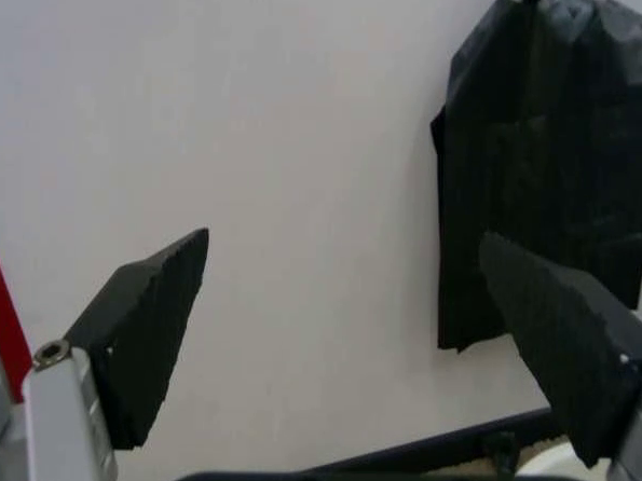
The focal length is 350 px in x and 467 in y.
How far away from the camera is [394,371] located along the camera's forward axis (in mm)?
572

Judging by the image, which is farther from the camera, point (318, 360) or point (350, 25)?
point (318, 360)

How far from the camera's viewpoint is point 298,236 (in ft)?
1.645

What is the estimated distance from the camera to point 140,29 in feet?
1.372

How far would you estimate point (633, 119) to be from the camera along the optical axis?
0.474m

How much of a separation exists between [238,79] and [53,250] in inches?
12.11

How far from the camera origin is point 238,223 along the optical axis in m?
0.486

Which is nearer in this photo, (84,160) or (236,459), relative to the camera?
(84,160)

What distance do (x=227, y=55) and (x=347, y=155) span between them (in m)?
0.185

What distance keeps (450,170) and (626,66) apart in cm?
24.6

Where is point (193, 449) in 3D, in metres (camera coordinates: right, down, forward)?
(-0.207, 0.256, 0.560)

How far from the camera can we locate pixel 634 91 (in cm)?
46.4

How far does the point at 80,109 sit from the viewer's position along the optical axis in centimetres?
42.9

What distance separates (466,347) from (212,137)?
434 mm

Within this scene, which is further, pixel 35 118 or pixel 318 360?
pixel 318 360

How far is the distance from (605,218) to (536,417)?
0.941ft

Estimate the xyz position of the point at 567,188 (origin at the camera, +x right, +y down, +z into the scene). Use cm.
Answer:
(34.7, -5.5, 49.4)

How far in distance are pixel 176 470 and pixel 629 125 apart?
0.773 m

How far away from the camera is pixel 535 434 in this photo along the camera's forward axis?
2.047 ft

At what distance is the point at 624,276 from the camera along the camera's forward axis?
53.3 centimetres

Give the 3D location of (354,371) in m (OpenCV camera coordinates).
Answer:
(0.055, 0.159, 0.563)
